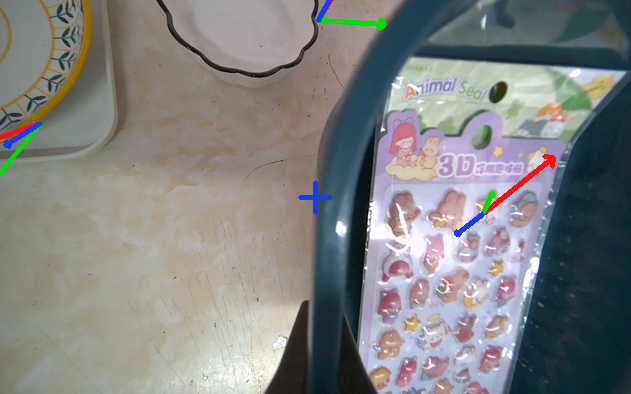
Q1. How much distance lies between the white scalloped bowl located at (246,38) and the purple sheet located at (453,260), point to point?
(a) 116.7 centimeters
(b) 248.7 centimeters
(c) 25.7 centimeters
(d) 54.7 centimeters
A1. c

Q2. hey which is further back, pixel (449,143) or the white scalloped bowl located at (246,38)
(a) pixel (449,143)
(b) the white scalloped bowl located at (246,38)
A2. b

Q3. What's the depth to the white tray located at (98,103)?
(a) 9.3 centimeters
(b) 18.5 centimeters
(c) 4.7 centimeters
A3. b

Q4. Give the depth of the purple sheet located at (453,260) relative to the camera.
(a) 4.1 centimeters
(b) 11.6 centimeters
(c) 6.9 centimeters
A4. b

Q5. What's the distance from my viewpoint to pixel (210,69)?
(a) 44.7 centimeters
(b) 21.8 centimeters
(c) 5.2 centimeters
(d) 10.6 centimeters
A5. b

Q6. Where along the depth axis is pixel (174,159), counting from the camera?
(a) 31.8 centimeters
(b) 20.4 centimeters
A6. b

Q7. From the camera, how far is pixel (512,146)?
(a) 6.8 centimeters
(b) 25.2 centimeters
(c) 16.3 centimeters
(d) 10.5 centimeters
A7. d

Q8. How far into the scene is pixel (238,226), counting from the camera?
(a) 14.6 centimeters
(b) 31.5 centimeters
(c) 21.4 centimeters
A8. c

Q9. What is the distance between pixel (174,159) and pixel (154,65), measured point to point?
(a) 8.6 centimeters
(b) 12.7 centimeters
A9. a

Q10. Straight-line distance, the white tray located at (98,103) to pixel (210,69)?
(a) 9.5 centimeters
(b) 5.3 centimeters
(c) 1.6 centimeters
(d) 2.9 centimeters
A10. a

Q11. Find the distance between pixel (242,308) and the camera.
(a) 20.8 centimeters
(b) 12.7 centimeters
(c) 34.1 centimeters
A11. a

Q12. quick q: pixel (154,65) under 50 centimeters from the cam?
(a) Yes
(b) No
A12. a

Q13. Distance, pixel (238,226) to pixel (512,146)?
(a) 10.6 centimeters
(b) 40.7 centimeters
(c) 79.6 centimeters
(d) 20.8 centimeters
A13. d

